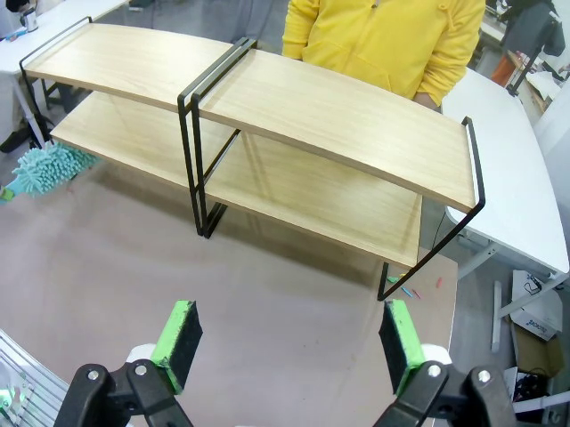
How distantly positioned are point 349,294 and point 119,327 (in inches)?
18.51

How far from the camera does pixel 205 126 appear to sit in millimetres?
633

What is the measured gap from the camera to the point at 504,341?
56.46 inches

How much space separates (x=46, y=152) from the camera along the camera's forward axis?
570 millimetres

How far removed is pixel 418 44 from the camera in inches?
23.65

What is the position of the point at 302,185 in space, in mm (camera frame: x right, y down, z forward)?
(31, -63, 579)

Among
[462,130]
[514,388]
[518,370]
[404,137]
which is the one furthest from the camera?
[518,370]

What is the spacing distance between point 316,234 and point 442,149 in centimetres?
24.4

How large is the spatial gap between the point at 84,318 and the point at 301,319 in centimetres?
44.0

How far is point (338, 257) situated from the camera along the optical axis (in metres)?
0.692

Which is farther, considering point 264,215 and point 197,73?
point 264,215

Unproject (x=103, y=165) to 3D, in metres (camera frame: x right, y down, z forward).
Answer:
(-0.470, -0.141, 0.733)

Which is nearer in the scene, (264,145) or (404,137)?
(404,137)

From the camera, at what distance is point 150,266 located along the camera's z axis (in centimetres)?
61.7

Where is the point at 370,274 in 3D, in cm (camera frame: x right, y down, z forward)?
(18.7, 11.9, 67.9)

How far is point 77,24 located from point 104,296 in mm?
591

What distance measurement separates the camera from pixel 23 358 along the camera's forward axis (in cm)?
45.2

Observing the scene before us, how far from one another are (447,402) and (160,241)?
0.654m

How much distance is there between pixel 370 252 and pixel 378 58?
1.484ft

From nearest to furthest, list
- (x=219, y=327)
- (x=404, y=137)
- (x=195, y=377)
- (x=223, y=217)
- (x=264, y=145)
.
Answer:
1. (x=404, y=137)
2. (x=195, y=377)
3. (x=219, y=327)
4. (x=264, y=145)
5. (x=223, y=217)

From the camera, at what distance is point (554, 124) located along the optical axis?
114.7 cm

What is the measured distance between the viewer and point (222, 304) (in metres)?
0.600

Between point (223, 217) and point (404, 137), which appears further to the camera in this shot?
point (223, 217)
